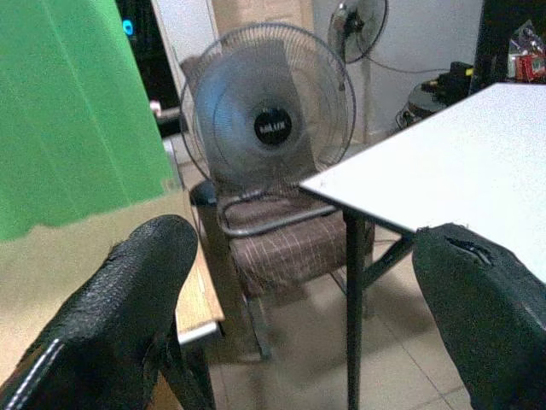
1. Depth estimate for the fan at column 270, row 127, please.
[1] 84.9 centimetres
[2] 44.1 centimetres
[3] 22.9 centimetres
1
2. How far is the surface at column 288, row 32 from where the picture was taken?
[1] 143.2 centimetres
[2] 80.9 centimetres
2
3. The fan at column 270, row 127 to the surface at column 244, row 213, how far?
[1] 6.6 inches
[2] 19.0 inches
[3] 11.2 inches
3
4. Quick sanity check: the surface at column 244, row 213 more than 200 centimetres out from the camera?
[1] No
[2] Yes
1
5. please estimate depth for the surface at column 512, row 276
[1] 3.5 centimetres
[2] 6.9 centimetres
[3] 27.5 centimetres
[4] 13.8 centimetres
2
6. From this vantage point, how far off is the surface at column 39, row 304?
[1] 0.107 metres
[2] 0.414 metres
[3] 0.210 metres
2
